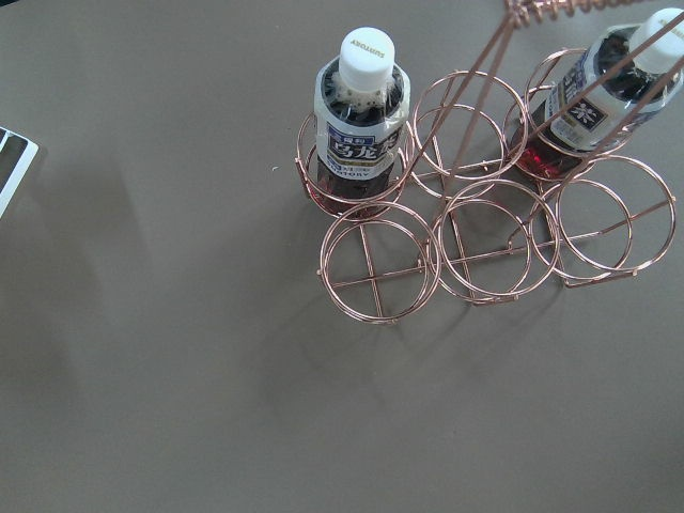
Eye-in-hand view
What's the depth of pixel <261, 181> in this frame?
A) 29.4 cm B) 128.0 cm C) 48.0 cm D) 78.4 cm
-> C)
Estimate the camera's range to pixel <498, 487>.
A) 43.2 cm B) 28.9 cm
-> A)
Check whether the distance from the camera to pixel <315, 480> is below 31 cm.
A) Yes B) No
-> B)
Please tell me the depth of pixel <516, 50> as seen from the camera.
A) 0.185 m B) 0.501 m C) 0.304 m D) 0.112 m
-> B)
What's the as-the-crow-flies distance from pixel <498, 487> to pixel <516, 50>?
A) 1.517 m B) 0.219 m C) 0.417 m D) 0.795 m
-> C)
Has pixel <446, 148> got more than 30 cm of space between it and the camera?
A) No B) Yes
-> B)
